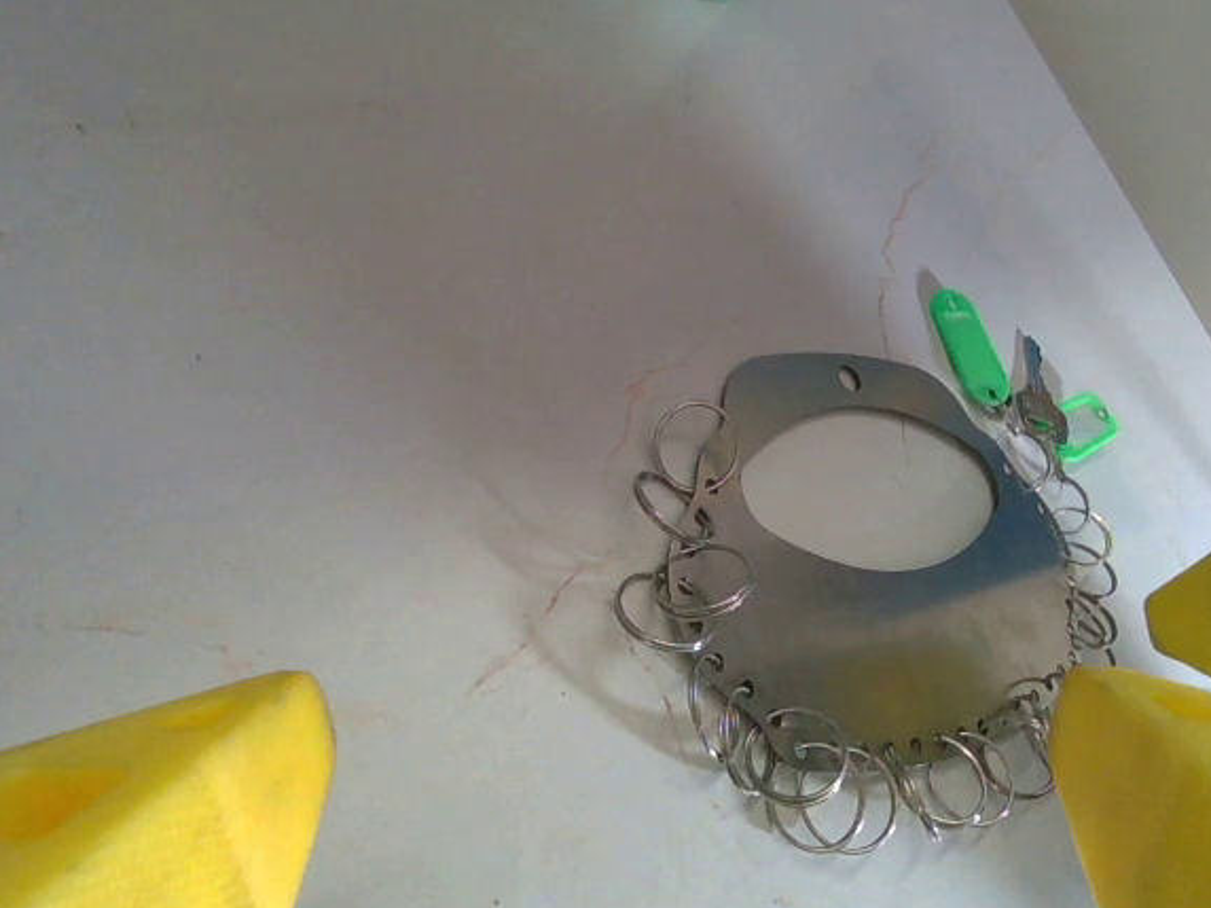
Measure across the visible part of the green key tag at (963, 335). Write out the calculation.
True size ~ 4.8 cm
Opposite edges: (942, 290), (998, 409)
Apparent size = sqrt((998 - 942)**2 + (409 - 290)**2) = 132 px
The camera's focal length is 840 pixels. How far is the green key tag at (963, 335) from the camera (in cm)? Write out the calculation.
Distance = focal length * true size / apparent size = 840 * 4.8 / 132 = 30.5 cm
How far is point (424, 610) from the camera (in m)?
0.159
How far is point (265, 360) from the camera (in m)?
0.161
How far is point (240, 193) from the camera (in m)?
0.171
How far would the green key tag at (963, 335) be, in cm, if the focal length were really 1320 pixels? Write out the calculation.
Distance = focal length * true size / apparent size = 1320 * 4.8 / 132 = 48.0 cm
